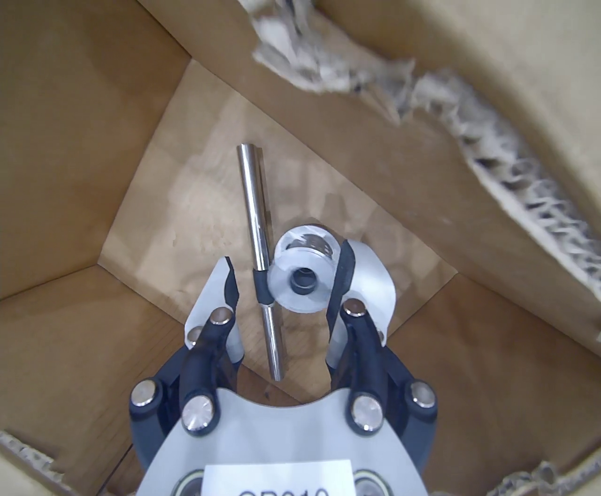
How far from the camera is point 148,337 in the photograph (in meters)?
0.210

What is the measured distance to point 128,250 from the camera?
0.229 metres

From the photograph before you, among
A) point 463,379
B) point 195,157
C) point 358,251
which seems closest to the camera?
point 358,251

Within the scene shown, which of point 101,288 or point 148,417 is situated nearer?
point 148,417

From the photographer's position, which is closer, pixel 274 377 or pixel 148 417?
pixel 148 417

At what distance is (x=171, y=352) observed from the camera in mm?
213

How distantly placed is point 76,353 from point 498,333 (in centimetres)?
30.0

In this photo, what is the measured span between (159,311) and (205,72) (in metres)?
0.231

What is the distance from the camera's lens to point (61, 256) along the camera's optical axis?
18.7cm

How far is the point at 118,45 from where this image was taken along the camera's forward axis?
121 mm

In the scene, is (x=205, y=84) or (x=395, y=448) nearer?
(x=395, y=448)

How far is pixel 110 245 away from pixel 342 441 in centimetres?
27.0

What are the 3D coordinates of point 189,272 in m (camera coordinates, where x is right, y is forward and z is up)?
(-0.104, 0.230, -0.029)

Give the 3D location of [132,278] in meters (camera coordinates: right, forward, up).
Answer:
(-0.167, 0.236, -0.036)

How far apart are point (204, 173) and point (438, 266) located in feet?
0.757

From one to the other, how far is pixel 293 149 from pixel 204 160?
7.9 cm

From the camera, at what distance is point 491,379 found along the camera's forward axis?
127mm

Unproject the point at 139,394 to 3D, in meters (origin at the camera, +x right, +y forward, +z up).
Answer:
(-0.045, 0.066, -0.044)

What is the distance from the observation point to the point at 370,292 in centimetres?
9.4

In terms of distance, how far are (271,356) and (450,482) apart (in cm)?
16.5

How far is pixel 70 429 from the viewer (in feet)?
0.419

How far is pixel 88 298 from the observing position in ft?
0.667

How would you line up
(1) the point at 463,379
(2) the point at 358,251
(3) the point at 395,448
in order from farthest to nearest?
(1) the point at 463,379 → (2) the point at 358,251 → (3) the point at 395,448
